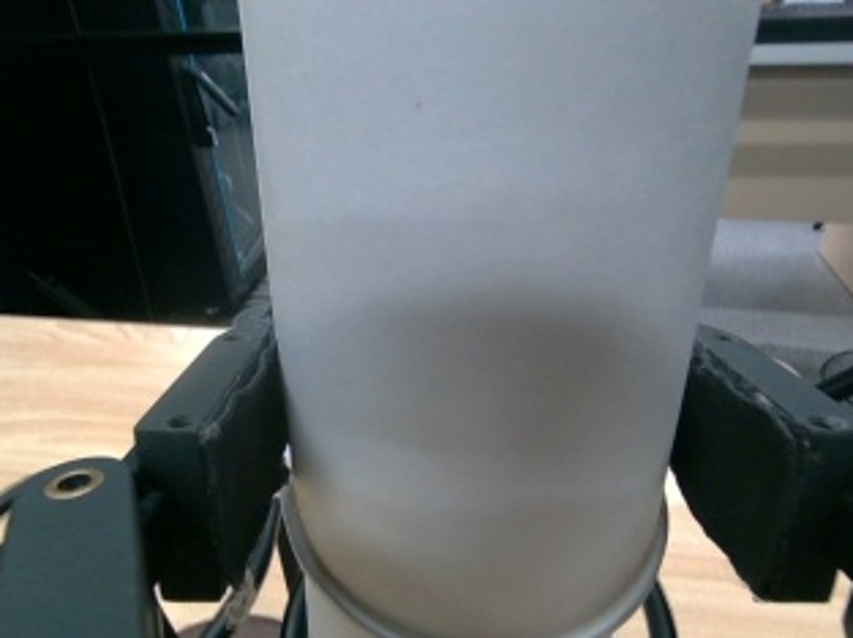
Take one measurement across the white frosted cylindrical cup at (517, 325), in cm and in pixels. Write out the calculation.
Physical span: about 5.1 cm
Opposite edges: (276, 325), (693, 325)
Apparent span = 693 - 276 = 417 px
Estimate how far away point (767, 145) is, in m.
1.314
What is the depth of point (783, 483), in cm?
6.8
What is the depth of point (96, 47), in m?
1.073
